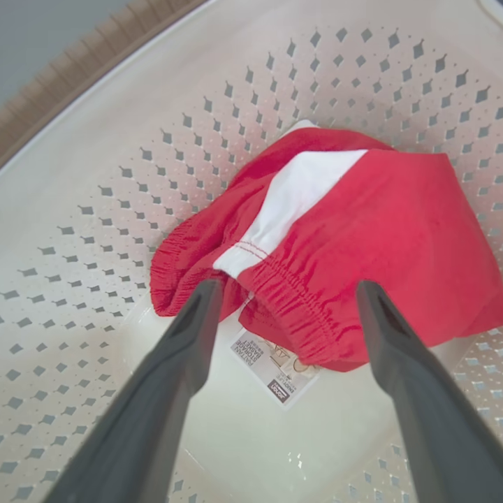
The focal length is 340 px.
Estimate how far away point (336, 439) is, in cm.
23.0
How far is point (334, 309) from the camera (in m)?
0.142
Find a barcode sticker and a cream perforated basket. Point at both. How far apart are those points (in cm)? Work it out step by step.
Barcode sticker: at (276, 367), depth ≈ 23.8 cm
Cream perforated basket: at (59, 174), depth ≈ 13.3 cm
Offset in the image plane ≈ 13.5 cm
Depth offset = 23.8 − 13.3 = 10.5 cm
Straight-line distance = √(offset in the image plane² + depth offset²) = √(13.5² + 10.5²) = 17.1 cm
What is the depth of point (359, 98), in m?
0.199
